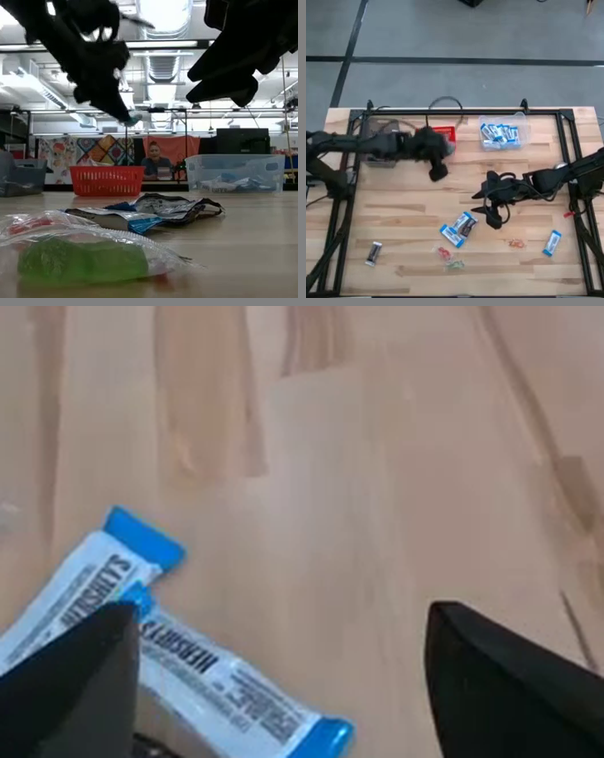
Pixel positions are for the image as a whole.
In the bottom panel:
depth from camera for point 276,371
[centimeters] Seen from the camera, point 276,371 lies at a depth of 31.3 cm.
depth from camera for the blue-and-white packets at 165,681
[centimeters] Seen from the camera, the blue-and-white packets at 165,681 lies at a depth of 22.7 cm.
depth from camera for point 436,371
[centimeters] Seen from the camera, point 436,371 lies at a depth of 30.2 cm.
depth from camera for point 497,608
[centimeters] Seen from the camera, point 497,608 lies at a depth of 24.7 cm.
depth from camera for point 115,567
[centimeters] Seen from the camera, point 115,567 lies at a depth of 26.1 cm.
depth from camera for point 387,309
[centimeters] Seen from the camera, point 387,309 lies at a depth of 32.4 cm.
